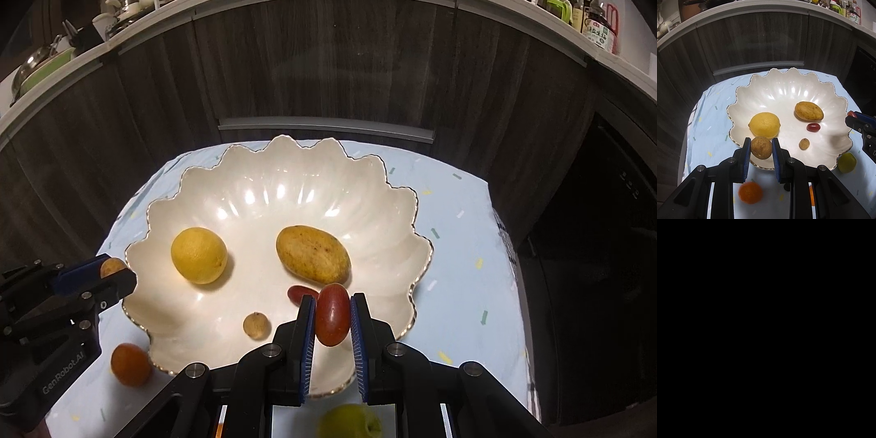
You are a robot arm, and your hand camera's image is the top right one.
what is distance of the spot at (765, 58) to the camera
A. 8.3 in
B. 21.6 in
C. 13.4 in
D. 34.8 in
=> B. 21.6 in
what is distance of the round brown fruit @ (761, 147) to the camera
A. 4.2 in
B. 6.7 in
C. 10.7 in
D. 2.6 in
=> A. 4.2 in
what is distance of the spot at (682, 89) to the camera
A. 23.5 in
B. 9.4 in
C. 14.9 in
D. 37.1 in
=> A. 23.5 in
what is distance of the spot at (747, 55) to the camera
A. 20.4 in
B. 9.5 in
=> A. 20.4 in
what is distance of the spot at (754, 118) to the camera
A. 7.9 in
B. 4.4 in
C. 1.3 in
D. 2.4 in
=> A. 7.9 in
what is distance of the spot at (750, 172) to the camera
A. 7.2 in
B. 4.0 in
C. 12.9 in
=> A. 7.2 in
